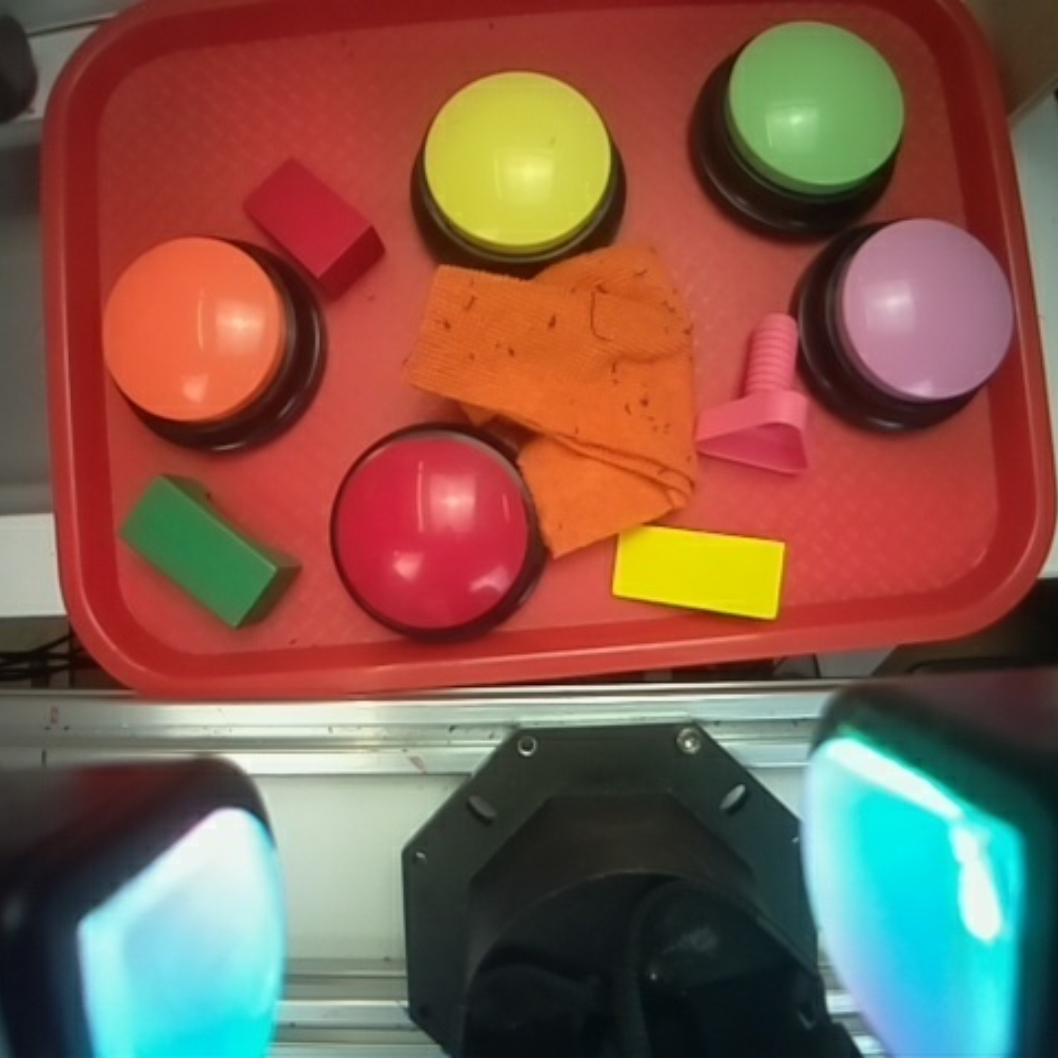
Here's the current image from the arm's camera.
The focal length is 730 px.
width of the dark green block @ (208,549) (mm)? 31 mm.
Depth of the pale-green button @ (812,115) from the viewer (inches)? 10.7 in.
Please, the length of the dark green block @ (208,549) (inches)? 2.4 in.
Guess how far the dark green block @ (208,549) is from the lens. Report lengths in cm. 26.4 cm.
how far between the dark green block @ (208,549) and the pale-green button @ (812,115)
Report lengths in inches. 11.1 in.
